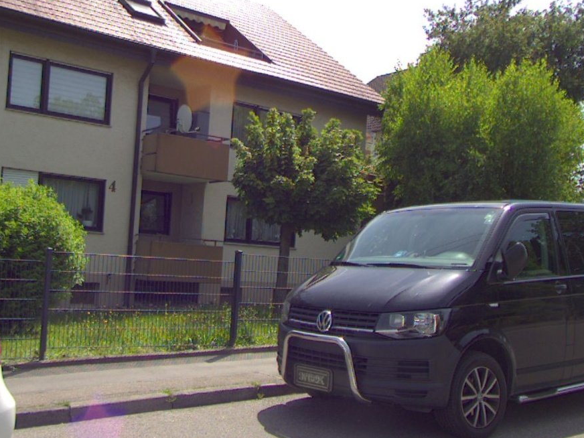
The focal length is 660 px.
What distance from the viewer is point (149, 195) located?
1977 cm

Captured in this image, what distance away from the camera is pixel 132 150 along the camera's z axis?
54.9 ft

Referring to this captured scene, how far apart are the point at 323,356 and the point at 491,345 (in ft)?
4.57

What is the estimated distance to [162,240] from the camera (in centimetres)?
1640

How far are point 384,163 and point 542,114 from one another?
203 inches

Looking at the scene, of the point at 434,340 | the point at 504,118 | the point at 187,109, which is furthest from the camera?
the point at 504,118

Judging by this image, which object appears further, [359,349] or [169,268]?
[169,268]

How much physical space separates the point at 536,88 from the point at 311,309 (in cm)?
1459

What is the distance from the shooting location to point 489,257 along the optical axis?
231 inches

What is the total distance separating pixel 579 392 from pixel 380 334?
333cm

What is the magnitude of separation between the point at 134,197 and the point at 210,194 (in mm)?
2436

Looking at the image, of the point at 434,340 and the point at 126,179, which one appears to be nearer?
the point at 434,340

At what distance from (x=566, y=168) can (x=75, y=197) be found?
47.9ft

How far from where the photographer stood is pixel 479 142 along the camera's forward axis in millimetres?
19350

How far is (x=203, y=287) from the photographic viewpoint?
18.4 m

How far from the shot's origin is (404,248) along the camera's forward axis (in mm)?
7727

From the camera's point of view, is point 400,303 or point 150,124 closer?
point 400,303

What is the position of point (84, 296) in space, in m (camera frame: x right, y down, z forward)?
(-5.26, 1.89, 16.12)

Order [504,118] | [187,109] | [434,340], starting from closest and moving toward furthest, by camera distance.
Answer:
[434,340] < [187,109] < [504,118]

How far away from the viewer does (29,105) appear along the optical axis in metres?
15.2

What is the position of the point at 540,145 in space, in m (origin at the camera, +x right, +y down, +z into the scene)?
(6.28, -1.80, 18.46)

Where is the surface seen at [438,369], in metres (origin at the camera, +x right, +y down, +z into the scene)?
(1.05, 1.07, 5.09)

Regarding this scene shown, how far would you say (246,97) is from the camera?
19338 millimetres
